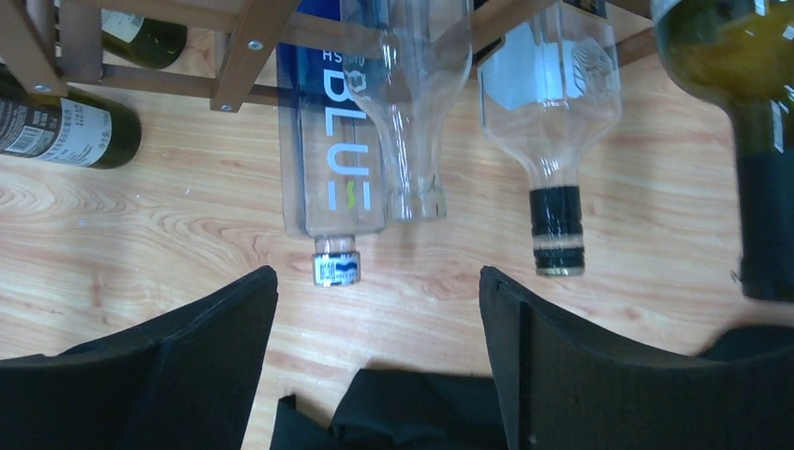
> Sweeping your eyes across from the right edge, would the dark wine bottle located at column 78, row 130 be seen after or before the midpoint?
After
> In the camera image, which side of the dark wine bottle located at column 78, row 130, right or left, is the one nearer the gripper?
Right
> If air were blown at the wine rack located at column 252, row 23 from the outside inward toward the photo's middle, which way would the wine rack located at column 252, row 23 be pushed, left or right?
Right
